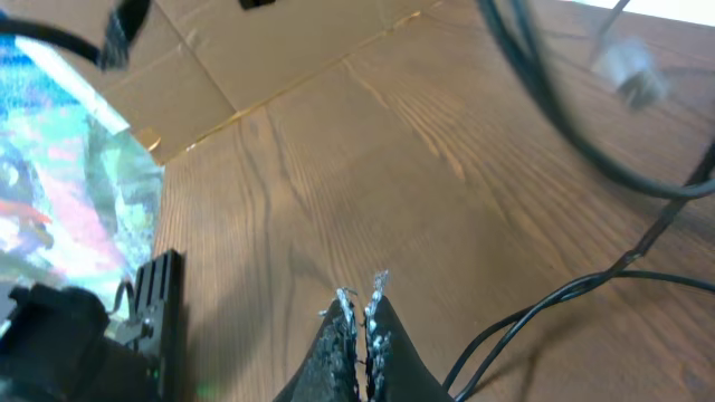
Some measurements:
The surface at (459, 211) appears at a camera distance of 38.9 centimetres.
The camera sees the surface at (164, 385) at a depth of 36.1 centimetres.
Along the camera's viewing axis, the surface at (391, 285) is 36.2 centimetres out.
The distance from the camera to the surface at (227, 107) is 79.7 centimetres.
